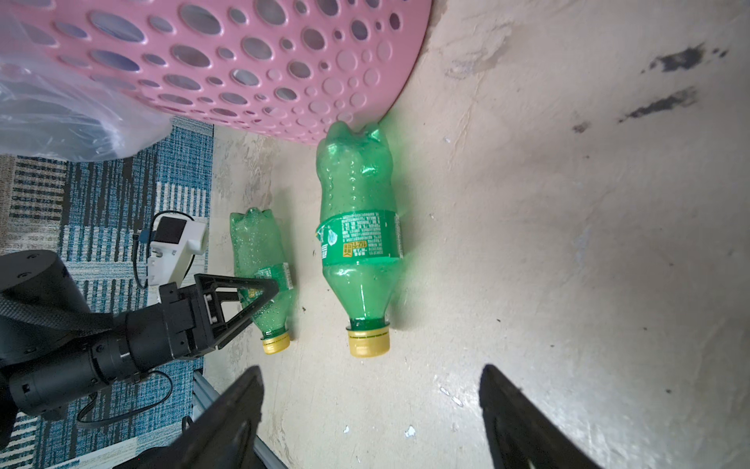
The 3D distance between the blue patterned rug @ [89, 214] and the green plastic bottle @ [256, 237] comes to 502 mm.
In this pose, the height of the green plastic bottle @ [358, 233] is 62 mm.
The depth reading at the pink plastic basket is 164 mm.
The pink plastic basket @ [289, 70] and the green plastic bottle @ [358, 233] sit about 105 mm from each other.
